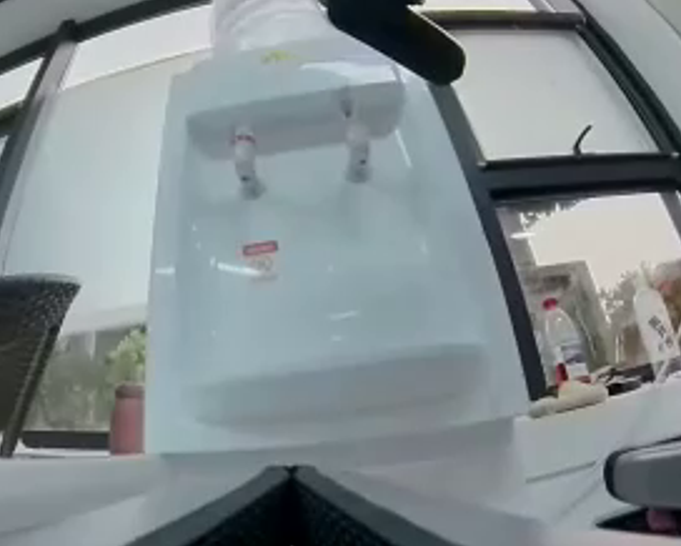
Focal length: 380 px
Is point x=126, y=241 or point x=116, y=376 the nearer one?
Point x=116, y=376.
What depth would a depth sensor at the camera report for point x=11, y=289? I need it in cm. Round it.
30 centimetres.
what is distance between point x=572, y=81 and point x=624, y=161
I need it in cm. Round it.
41 centimetres.
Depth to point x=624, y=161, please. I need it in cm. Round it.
115 centimetres.
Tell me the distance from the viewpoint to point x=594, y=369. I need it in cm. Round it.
97 centimetres.
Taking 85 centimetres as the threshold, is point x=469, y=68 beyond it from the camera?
Yes.
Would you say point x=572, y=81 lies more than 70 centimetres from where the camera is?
Yes.
